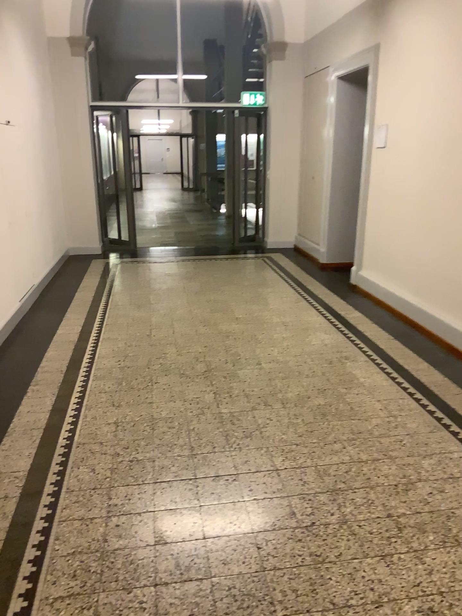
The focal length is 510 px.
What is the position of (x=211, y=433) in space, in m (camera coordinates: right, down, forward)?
(-0.10, 0.73, 2.83)

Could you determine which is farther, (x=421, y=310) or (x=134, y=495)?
(x=421, y=310)

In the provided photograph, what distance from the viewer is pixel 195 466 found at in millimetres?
2525

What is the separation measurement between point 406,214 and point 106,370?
2.86 m

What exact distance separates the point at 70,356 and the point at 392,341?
8.40ft

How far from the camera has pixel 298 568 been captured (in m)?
1.91

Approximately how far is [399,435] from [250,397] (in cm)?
93

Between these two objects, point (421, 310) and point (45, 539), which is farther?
point (421, 310)

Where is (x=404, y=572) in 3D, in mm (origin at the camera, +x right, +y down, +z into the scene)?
(646, 1007, 1893)

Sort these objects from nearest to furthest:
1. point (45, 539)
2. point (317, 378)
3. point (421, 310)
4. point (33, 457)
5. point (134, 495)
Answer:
point (45, 539)
point (134, 495)
point (33, 457)
point (317, 378)
point (421, 310)

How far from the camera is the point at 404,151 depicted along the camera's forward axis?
4430mm

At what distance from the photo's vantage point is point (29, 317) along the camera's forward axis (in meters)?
4.67

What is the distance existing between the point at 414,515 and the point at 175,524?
3.33 feet

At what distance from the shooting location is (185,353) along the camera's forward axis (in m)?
3.93

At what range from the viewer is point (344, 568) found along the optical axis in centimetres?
191

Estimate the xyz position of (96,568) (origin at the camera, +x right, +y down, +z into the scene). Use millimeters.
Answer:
(-501, 998, 1910)

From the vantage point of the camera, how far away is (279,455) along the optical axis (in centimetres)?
263

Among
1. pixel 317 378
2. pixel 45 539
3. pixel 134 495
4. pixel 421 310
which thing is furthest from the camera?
pixel 421 310

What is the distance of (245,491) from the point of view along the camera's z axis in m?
2.35

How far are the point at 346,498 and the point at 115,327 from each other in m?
2.75

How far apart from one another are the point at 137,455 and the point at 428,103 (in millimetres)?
3521

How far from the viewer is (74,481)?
7.93 feet

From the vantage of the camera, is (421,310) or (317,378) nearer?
(317,378)
